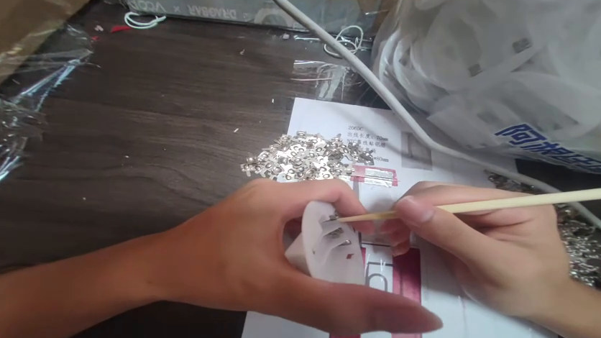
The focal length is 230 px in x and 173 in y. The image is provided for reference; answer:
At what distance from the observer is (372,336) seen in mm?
128

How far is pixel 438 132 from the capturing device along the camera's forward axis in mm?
208

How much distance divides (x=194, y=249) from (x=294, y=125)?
15.6 cm

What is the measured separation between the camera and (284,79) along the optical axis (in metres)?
0.234

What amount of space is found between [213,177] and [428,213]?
0.479ft

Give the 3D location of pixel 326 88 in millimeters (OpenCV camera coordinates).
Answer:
(24, -101, 234)

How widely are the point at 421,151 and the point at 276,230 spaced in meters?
0.173

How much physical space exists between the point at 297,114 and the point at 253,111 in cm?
4.0

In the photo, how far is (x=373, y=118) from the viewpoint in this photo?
222mm

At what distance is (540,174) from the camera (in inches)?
8.23

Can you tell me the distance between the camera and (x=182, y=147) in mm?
185

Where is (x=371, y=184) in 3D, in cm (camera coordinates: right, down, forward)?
(5.7, 1.8, 18.5)

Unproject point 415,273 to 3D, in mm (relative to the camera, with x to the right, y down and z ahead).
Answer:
(81, 99, 152)

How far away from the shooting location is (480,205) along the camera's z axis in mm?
109

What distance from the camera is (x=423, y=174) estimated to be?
19.7 cm

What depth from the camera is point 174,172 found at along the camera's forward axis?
0.172 metres
